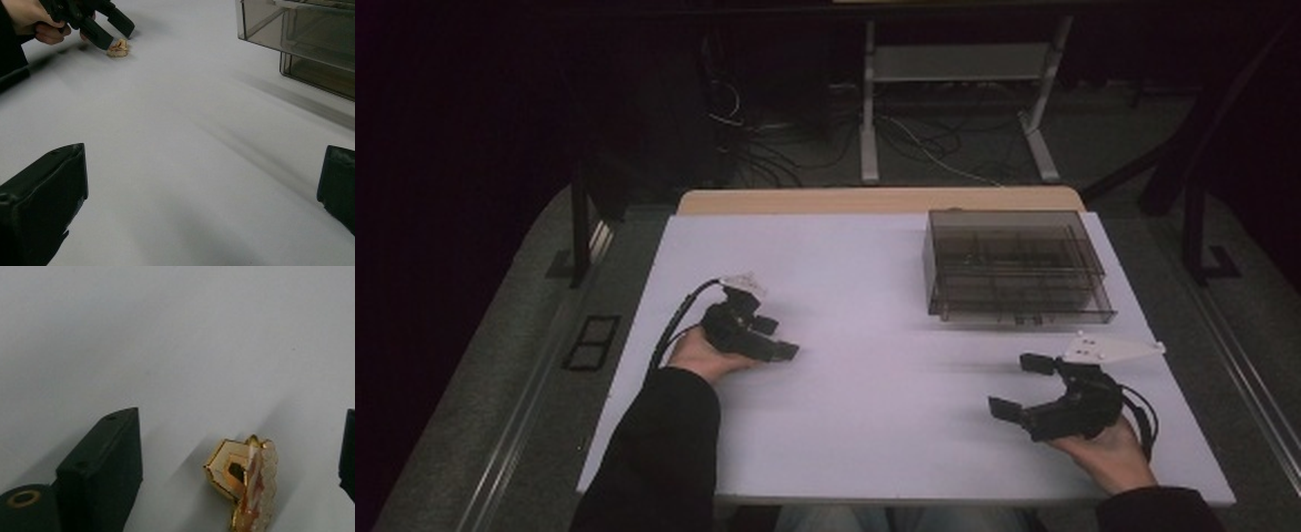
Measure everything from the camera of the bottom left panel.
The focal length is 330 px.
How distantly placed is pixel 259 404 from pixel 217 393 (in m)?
0.019

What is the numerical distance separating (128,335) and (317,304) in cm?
9.9

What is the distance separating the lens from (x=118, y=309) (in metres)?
0.143

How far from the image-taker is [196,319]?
147 millimetres

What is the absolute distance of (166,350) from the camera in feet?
0.455

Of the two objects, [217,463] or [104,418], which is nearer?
[104,418]

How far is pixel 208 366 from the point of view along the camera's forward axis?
0.455 feet

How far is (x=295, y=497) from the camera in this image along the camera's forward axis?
4.77 inches

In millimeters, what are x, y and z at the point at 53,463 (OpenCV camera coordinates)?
(-41, 22, 115)

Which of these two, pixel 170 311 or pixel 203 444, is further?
pixel 170 311

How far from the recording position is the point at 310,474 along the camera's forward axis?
12.6 cm

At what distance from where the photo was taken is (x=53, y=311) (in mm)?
138

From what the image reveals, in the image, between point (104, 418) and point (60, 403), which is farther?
point (60, 403)

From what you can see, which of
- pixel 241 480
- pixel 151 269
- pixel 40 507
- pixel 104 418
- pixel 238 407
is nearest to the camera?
pixel 40 507

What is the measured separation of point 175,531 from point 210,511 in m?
0.014

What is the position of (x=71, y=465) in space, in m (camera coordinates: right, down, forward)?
(-0.021, 0.013, 0.068)

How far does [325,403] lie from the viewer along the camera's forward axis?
0.140 m

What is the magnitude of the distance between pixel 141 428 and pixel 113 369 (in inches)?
1.06

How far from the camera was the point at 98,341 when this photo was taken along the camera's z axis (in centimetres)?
13.6

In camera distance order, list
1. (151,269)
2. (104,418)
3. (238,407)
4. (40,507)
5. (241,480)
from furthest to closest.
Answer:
(151,269)
(238,407)
(241,480)
(104,418)
(40,507)

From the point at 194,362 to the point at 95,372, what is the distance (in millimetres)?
40

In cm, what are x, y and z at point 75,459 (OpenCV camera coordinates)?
(-2.1, 1.3, 7.0)

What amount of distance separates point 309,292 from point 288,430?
0.080 m
